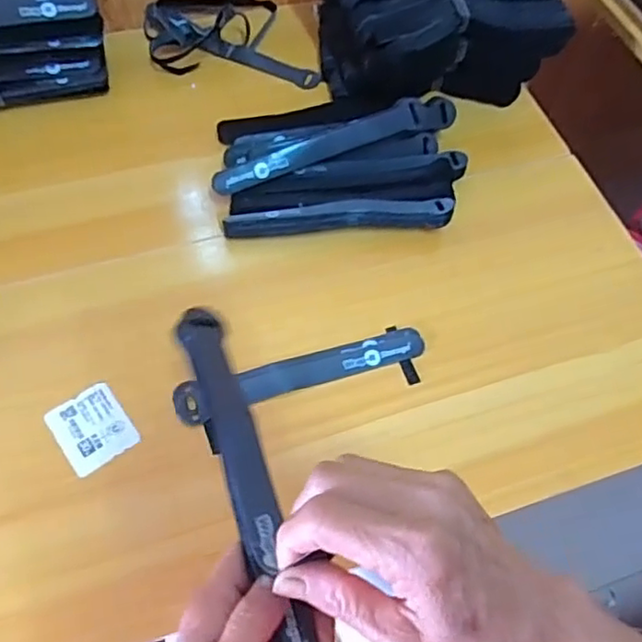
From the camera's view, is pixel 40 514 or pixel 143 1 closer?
pixel 40 514

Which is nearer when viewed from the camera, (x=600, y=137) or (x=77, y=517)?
(x=77, y=517)

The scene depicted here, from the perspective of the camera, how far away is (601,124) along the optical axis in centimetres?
108.9

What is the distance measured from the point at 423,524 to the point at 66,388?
342mm

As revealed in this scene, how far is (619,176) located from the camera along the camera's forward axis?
112.7 cm

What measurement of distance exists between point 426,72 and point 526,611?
1.747 feet

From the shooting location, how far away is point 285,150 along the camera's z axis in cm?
55.4

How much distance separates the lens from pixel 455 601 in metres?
0.222

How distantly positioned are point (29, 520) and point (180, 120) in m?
0.412

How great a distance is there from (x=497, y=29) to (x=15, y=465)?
0.557 metres

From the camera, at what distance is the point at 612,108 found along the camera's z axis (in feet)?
3.476

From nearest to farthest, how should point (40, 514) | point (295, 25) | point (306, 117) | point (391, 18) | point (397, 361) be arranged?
1. point (40, 514)
2. point (397, 361)
3. point (391, 18)
4. point (306, 117)
5. point (295, 25)

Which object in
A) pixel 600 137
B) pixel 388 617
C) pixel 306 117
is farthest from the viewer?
pixel 600 137

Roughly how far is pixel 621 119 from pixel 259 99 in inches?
28.04

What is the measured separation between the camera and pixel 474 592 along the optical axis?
226mm

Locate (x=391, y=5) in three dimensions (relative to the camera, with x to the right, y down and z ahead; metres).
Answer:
(0.064, -0.288, 0.579)

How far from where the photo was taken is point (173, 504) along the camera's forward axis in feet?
1.471

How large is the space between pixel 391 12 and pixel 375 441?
38.5 centimetres

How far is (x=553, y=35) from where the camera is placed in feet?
1.951

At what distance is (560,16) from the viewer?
23.26 inches

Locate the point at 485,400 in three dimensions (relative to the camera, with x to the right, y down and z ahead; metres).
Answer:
(0.134, 0.065, 0.506)

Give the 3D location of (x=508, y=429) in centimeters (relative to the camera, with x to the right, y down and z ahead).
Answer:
(15.4, 8.9, 50.9)

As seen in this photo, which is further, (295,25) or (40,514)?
(295,25)
